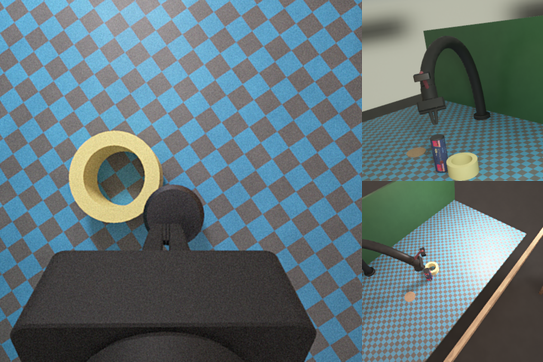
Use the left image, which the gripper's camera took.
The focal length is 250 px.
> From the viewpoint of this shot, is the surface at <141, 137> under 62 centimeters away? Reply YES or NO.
YES
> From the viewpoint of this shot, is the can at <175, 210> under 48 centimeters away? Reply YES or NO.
YES
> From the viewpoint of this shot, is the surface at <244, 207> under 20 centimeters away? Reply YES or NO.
NO
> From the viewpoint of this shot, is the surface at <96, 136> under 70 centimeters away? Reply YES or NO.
YES
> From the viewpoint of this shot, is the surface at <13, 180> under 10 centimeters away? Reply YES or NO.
NO
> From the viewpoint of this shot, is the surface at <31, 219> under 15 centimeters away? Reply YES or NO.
NO
